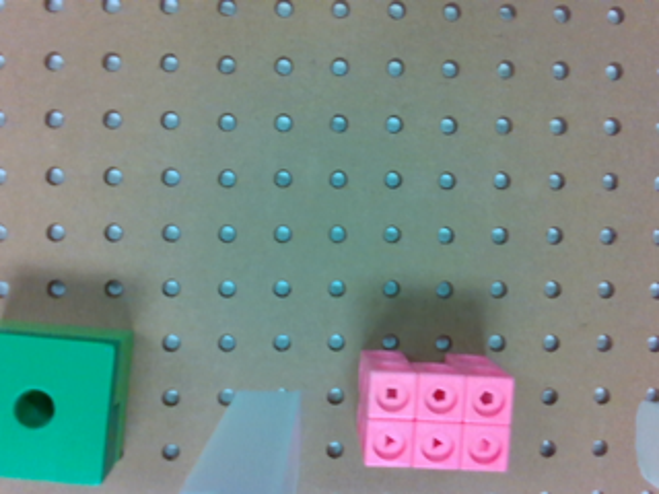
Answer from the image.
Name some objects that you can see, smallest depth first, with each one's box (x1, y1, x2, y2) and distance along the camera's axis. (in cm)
- pink toy block: [360, 352, 418, 420]; 25.8 cm
- pink toy block: [412, 362, 465, 422]; 26.0 cm
- pink toy block: [362, 418, 414, 467]; 26.0 cm
- pink toy block: [455, 362, 515, 424]; 26.1 cm
- green block: [0, 321, 134, 486]; 26.1 cm
- pink toy block: [412, 422, 463, 469]; 26.1 cm
- pink toy block: [461, 424, 511, 471]; 26.4 cm
- pink toy block: [358, 350, 408, 391]; 28.1 cm
- pink toy block: [356, 403, 367, 447]; 28.3 cm
- pink toy block: [445, 354, 498, 368]; 28.9 cm

